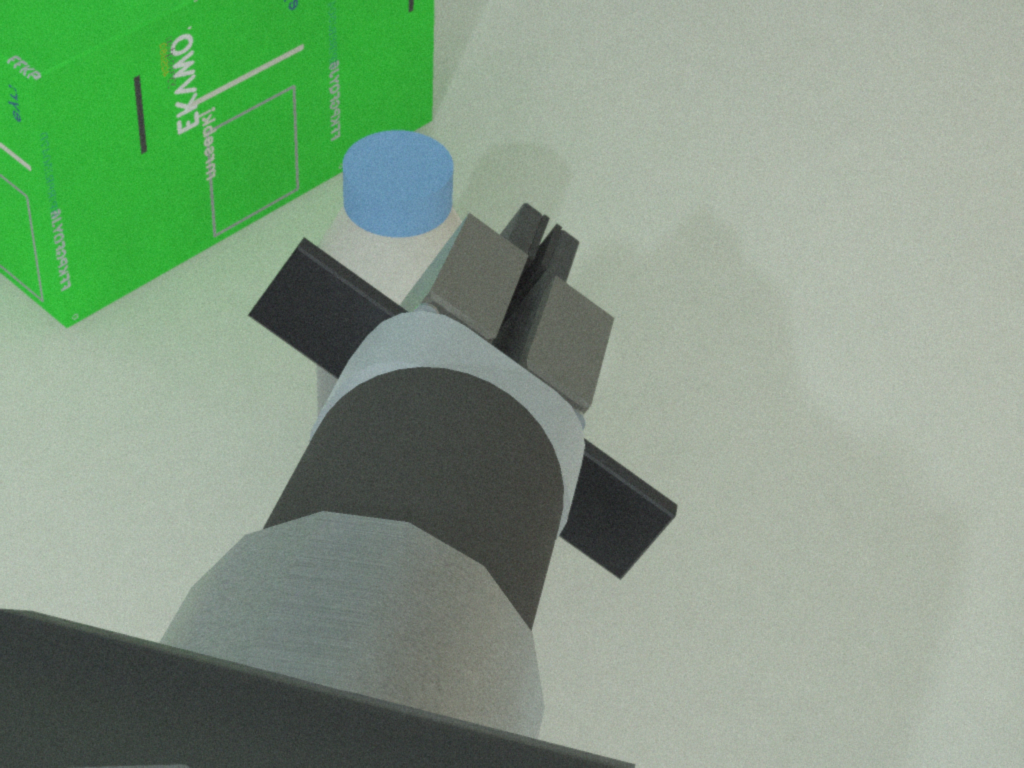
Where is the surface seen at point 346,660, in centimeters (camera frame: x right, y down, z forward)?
(-2.1, 3.5, 27.7)

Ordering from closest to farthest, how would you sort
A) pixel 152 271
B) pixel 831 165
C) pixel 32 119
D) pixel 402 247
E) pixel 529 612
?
pixel 529 612, pixel 402 247, pixel 32 119, pixel 152 271, pixel 831 165

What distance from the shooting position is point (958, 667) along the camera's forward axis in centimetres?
62.7

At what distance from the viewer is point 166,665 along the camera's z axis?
25.6 cm

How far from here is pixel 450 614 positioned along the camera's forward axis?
0.30 meters

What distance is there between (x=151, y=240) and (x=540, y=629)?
0.19m

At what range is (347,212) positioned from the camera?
600mm

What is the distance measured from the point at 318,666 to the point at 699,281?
47.8 cm

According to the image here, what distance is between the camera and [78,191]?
679mm

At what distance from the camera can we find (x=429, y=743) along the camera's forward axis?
0.25 m

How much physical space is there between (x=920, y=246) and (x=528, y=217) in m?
0.30

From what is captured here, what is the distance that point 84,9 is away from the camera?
0.67m

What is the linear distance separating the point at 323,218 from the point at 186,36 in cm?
9.9

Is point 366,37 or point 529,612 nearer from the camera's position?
point 529,612

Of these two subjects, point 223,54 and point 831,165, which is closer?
point 223,54

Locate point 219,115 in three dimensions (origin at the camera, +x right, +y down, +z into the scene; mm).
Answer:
(-94, -86, 708)

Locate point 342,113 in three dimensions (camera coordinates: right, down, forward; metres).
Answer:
(-0.058, -0.093, 0.754)

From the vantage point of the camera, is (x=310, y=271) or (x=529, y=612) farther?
(x=310, y=271)

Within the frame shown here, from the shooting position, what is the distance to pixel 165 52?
0.67m

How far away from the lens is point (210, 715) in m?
0.25

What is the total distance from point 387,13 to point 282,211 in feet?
0.25

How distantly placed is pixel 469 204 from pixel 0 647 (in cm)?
52.0

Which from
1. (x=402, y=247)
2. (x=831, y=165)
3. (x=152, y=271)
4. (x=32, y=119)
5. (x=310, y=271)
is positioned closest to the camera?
(x=310, y=271)
